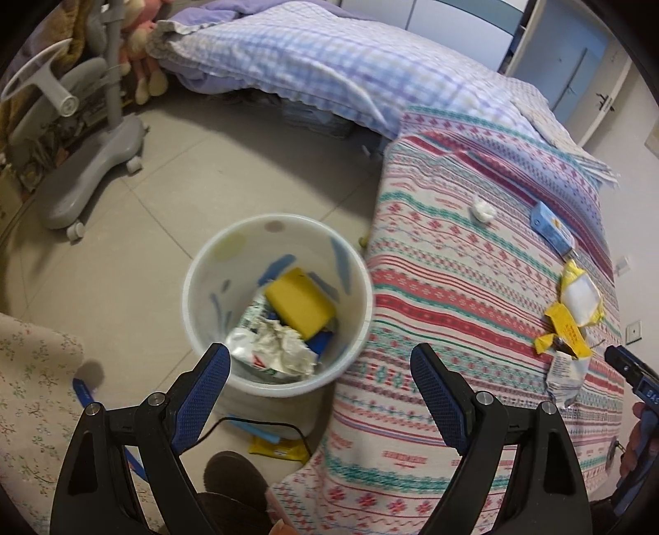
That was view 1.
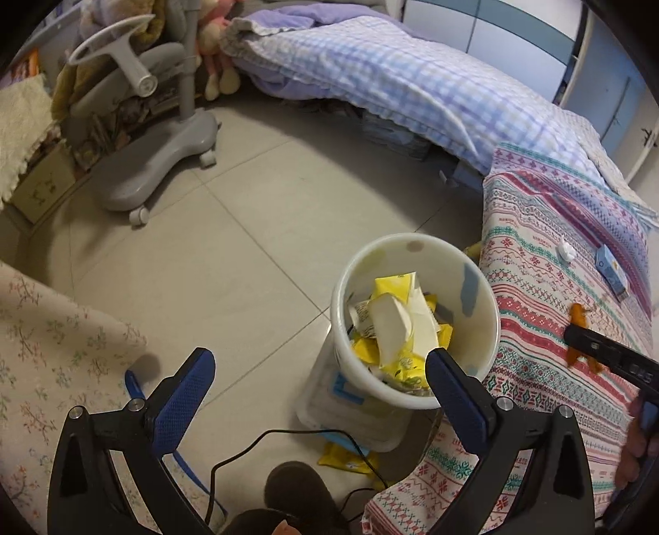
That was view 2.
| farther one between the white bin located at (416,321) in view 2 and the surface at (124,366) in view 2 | The surface at (124,366) in view 2 |
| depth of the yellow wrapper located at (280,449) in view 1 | 0.366 meters |
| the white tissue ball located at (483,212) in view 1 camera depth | 0.274 meters |
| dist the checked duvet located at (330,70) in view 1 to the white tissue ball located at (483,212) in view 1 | 0.441 meters |
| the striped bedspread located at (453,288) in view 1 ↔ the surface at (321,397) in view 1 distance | 0.239 meters |
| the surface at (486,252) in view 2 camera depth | 0.289 meters |
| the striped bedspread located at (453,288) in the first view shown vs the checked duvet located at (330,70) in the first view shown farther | The checked duvet |
